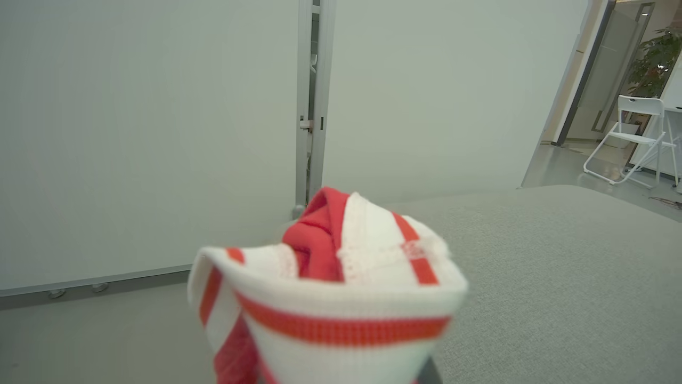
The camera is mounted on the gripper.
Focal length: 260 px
Operator: Give the range difference of the surface at (291,85) relative to the surface at (190,15). (in mm) No need to be exact. Number only.
Robot: 133
Operator: The surface at (625,220) is how far from the camera? (in mm) No need to be exact. Number only.
Robot: 601
Operator: please estimate depth for the surface at (566,121)
(in mm) No need to be exact. Number only.
Robot: 3288
Operator: How far back is the surface at (464,180) relative to the surface at (186,71), as seen by the camera? (in mm) No need to be exact. Number only.
Robot: 451
